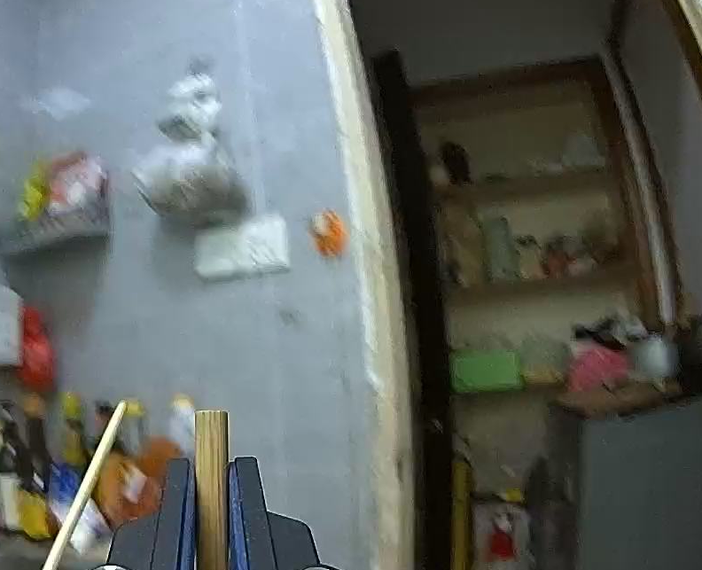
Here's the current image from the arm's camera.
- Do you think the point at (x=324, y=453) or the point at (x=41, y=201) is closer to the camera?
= point at (x=324, y=453)
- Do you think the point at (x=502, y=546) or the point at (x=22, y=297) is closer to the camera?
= point at (x=22, y=297)
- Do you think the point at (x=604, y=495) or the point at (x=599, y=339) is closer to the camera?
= point at (x=604, y=495)
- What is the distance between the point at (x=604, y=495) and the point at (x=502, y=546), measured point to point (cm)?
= 67.6
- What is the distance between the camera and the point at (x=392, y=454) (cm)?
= 84.5
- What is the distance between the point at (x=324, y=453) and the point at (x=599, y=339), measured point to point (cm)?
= 137.0
